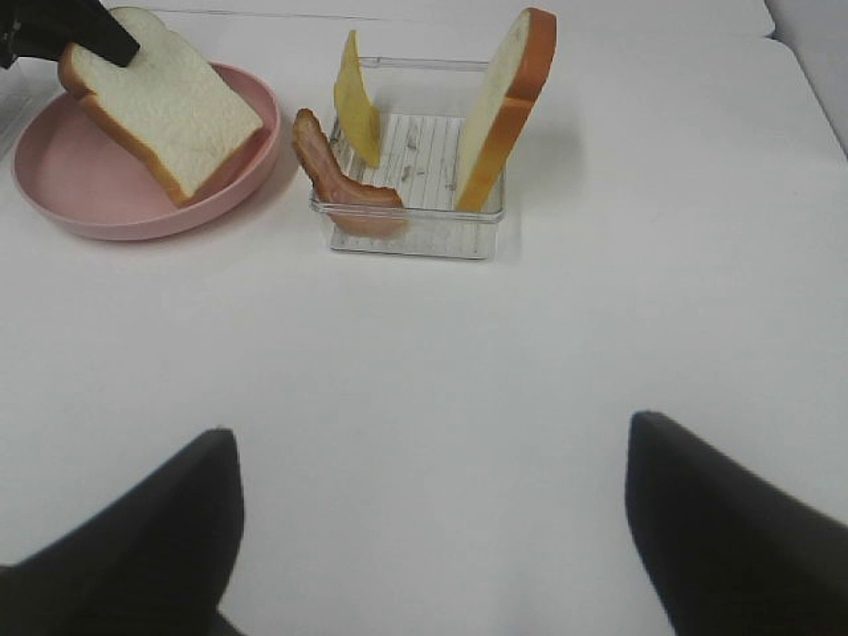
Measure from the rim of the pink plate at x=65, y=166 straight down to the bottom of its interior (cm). 2.4 centimetres
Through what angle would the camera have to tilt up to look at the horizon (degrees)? 52 deg
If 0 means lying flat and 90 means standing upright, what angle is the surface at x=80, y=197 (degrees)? 1 deg
